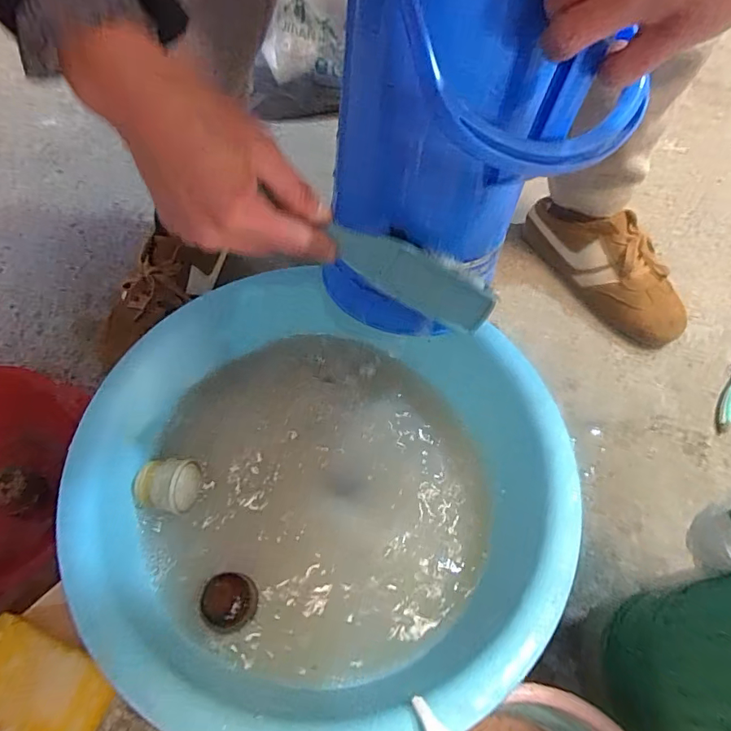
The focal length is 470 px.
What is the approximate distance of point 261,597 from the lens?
1.201 feet

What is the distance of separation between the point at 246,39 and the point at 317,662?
20.91 inches

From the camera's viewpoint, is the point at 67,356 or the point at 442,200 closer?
the point at 442,200

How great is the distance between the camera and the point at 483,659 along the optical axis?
0.293m

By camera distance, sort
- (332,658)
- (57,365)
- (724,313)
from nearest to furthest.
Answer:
(332,658), (57,365), (724,313)

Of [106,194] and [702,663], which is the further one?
[106,194]

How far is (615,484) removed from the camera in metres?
0.487

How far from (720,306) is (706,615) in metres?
0.488

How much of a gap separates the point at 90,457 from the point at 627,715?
17.22 inches

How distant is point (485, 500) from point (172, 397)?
0.949ft

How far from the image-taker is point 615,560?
44.6 centimetres

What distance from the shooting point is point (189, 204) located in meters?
0.246

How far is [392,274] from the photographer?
330mm

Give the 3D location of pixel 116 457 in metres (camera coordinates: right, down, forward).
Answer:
(-0.193, 0.071, 0.363)

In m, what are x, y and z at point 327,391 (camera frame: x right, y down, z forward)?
(-0.037, 0.026, 0.455)

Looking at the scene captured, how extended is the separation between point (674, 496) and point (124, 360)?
1.780ft

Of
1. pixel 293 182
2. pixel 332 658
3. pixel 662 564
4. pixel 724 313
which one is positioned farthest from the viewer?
pixel 724 313

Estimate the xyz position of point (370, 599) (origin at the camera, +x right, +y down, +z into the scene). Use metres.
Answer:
(0.004, 0.185, 0.370)

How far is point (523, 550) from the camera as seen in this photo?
1.140ft

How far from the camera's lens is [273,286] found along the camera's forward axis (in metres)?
0.445

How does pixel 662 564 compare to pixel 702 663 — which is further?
pixel 662 564

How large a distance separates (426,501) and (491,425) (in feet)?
0.300

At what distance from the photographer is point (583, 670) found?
15.68 inches
